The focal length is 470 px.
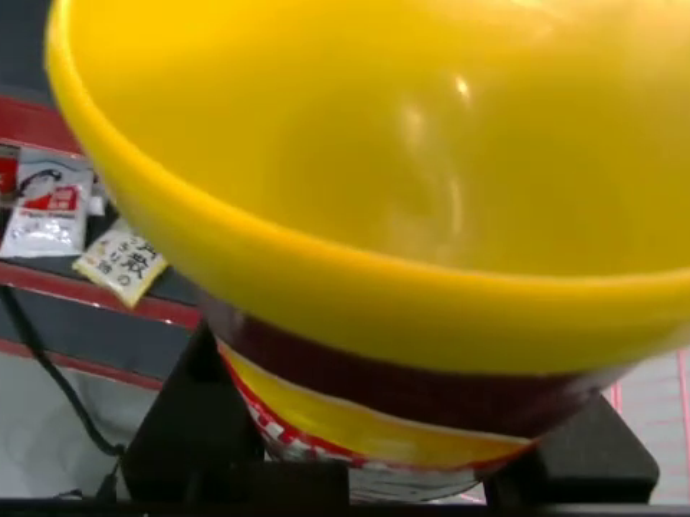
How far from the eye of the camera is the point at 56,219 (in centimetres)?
75.6

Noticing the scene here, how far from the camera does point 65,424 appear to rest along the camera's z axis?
3.556ft

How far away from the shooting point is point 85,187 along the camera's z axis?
2.535ft

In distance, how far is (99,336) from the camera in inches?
43.32

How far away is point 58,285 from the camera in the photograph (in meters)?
0.757

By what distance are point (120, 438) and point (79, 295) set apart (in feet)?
1.654

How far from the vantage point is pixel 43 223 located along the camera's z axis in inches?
29.66

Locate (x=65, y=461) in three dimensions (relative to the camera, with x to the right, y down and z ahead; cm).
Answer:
(-64.9, 47.2, 106.4)

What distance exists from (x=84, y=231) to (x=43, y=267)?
0.084 meters

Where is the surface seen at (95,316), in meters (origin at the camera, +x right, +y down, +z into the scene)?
(-0.605, 0.142, 1.116)

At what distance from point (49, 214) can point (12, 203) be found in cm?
9.8

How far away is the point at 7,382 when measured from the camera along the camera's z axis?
43.89 inches

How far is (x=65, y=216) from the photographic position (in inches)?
29.83

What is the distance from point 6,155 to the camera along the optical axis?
0.818 metres

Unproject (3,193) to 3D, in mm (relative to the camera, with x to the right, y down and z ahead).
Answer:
(-578, -111, 771)
